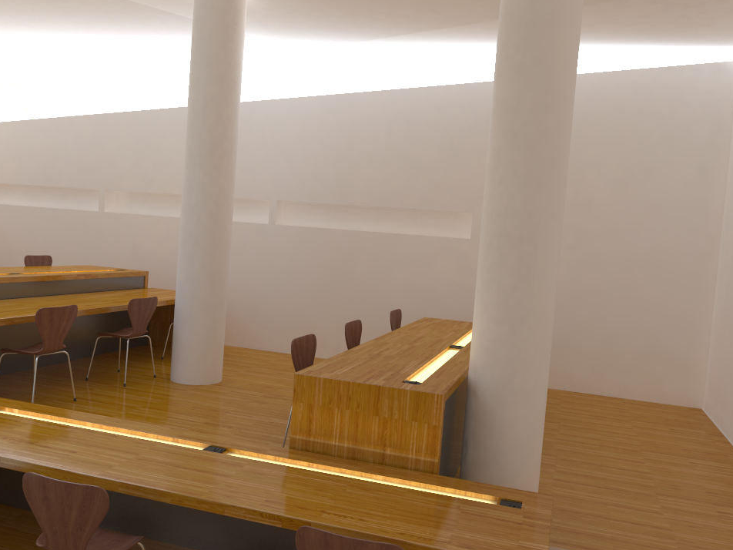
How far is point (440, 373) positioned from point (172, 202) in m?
5.24

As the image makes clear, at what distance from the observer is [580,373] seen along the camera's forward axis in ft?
21.4

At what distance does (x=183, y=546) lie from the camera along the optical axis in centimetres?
357

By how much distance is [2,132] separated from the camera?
27.6ft

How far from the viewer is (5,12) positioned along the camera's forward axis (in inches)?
273

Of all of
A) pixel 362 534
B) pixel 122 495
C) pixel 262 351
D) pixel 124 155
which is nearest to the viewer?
pixel 362 534

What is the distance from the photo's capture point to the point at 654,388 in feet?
20.8

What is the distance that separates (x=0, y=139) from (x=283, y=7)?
4.60m

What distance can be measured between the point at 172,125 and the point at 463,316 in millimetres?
3904

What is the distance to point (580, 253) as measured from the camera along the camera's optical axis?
6.49m

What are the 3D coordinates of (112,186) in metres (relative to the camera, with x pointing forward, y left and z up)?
(7.96, 2.97, 1.04)

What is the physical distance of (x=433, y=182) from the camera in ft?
22.6

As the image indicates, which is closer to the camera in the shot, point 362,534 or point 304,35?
point 362,534

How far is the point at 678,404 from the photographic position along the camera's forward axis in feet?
20.6

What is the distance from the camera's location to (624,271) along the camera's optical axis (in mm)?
6385

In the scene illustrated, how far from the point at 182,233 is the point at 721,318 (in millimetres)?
4580

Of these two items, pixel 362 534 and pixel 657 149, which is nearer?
pixel 362 534

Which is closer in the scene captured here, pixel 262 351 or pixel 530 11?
pixel 530 11

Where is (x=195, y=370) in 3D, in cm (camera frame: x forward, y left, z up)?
(559, 141, -79)

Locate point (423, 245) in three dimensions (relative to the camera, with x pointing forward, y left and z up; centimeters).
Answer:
(693, -58, 30)

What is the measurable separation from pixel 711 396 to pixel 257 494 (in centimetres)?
464

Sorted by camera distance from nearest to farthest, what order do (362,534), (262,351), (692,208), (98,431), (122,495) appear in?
(362,534)
(98,431)
(122,495)
(692,208)
(262,351)

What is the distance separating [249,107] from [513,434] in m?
5.13
